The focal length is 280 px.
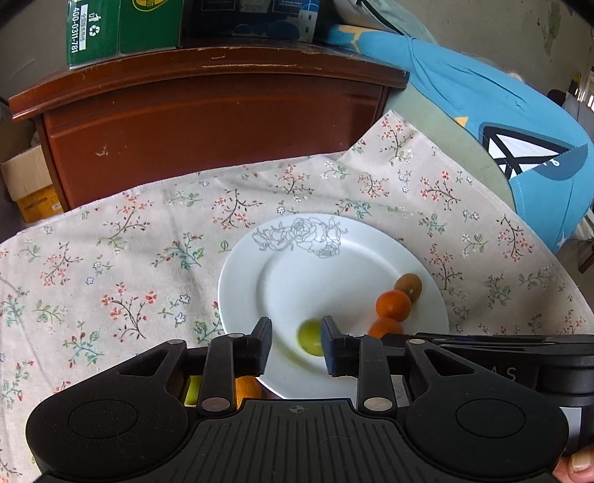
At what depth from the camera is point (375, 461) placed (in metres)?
0.042

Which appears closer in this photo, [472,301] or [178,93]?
[178,93]

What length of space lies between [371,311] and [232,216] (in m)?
0.172

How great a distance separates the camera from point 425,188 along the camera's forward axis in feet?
1.118

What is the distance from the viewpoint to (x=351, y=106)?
13.42 inches

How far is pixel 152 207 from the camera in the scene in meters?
0.272

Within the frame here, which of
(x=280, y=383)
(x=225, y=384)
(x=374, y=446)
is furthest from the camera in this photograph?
(x=280, y=383)

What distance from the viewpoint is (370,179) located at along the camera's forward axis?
386 millimetres

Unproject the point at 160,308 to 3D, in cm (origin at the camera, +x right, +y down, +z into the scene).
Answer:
(-11.3, 4.3, 20.6)

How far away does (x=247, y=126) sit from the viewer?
301 millimetres

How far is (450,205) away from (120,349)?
39.2 cm

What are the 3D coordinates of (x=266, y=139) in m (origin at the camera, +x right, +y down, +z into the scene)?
(-0.040, -0.148, 0.327)

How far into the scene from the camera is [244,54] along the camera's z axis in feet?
0.711

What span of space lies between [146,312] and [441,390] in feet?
0.707

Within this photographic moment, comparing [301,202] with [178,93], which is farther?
[301,202]

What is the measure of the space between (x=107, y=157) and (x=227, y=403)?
29.6 cm

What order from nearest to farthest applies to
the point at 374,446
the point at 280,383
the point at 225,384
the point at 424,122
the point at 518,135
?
1. the point at 374,446
2. the point at 225,384
3. the point at 280,383
4. the point at 518,135
5. the point at 424,122

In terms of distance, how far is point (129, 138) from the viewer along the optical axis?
0.774 ft

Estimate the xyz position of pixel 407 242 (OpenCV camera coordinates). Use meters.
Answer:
(0.132, -0.017, 0.316)

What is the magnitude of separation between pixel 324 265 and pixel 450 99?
273 mm

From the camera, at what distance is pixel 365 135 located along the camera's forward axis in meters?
0.365

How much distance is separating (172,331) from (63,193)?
0.228m

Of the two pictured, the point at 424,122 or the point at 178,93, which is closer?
the point at 178,93
